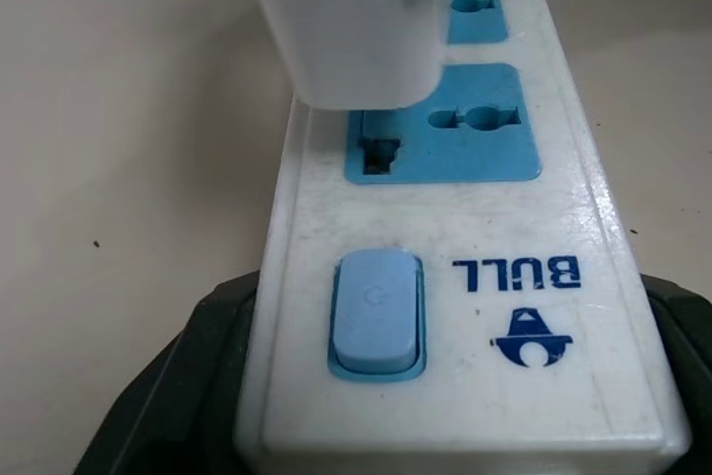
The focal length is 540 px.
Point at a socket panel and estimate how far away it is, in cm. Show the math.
Pixel: (446, 141)
Opposite edges: (348, 128), (528, 121)
Size in pixels = √((528 − 348)² + (128 − 121)²) = 180 px
Real size ≈ 3.2 cm
Distance = focal length × real size / size in pixels = 540 × 3.2 / 180 = 9.6 cm
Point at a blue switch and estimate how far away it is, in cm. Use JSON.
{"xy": [375, 313], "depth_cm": 7.1}
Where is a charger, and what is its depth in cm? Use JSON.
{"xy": [345, 6], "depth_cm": 6.6}
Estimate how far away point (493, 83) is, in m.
0.102
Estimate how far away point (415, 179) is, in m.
0.088
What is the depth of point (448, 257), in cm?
7.9
